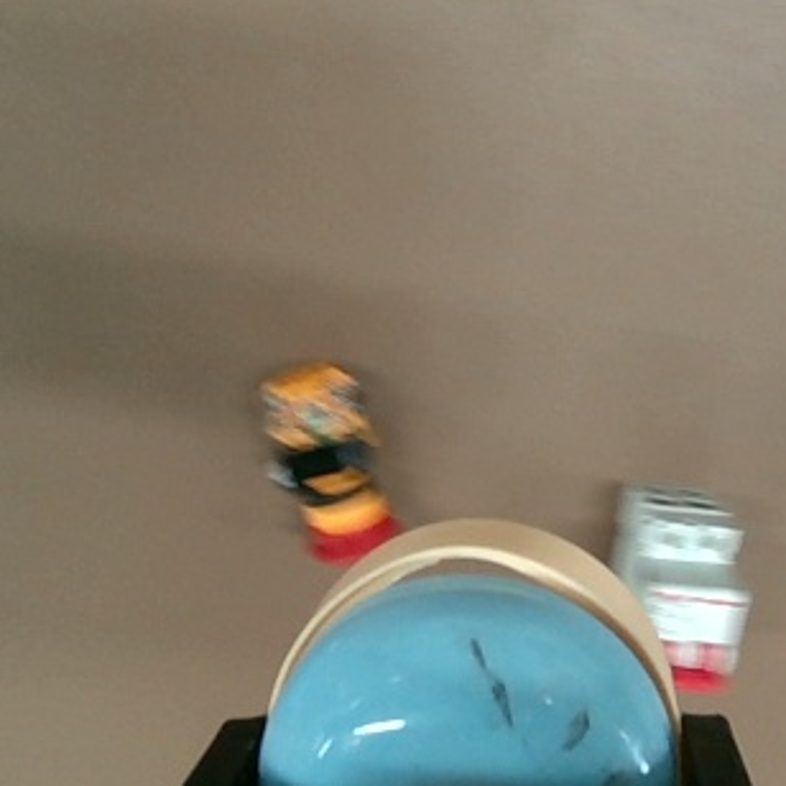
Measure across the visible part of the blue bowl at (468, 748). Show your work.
Actual size ≈ 5.5 cm
Edges: (261, 759), (680, 759)
Size in the image = 680 − 261 = 419 px
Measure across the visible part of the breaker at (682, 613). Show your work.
Actual size ≈ 8.2 cm
Edges: (682, 491), (682, 687)
Size in the image = 687 − 491 = 196 px
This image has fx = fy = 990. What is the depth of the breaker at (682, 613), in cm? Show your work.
Depth = focal length × actual size / size in the image = 990 × 8.2 / 196 = 41.4 cm
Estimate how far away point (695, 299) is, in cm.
41.5
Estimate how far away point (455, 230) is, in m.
0.393
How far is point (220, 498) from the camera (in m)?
0.424
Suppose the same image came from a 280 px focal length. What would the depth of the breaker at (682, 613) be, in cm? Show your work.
Depth = focal length × actual size / size in the image = 280 × 8.2 / 196 = 11.7 cm
